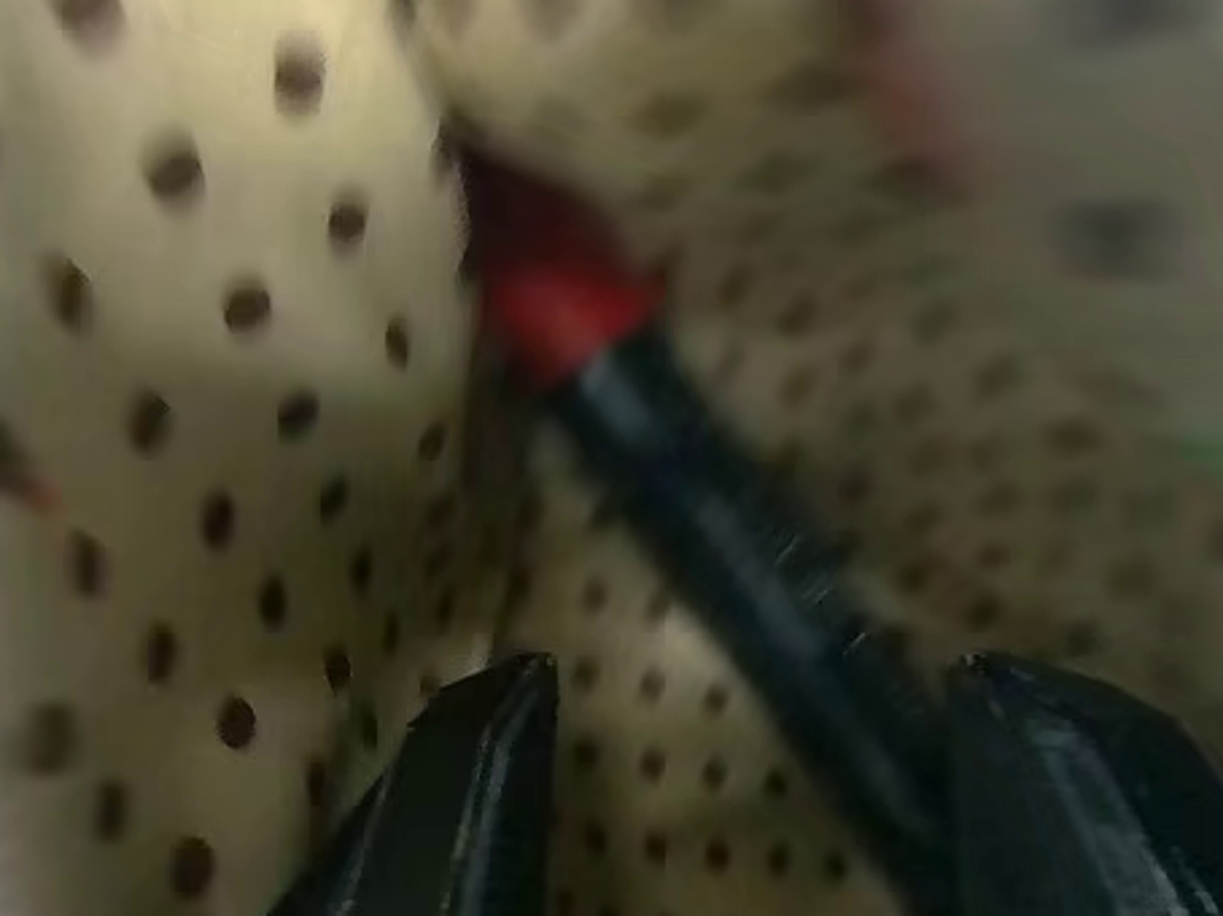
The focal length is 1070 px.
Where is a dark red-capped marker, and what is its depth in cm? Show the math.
Pixel: (572, 313)
Opposite edges: (673, 578), (786, 495)
Size in pixels = sqrt((786 - 673)^2 + (578 - 495)^2) = 140 px
True size: about 1.5 cm
Depth = focal length * true size / size in pixels = 1070 * 1.5 / 140 = 11.5 cm
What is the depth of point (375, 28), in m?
0.077
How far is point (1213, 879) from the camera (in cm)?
6.4
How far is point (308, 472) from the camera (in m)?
0.081
